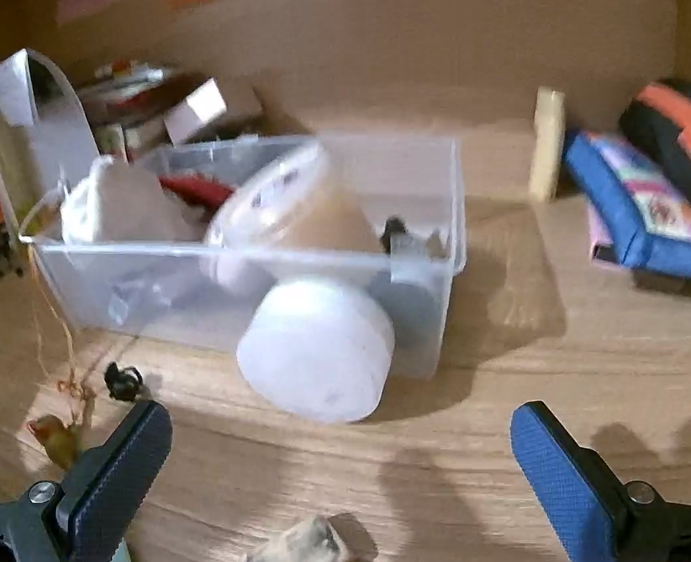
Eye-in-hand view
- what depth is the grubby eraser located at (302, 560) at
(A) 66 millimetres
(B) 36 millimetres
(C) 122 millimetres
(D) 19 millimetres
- C
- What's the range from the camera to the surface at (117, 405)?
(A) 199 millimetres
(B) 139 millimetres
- A
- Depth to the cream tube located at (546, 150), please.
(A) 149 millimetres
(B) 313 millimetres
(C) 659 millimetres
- B
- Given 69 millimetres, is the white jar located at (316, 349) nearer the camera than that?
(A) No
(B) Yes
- A
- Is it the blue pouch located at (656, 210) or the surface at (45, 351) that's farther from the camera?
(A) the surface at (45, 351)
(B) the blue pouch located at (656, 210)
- A
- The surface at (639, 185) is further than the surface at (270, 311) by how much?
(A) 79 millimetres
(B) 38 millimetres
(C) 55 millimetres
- C
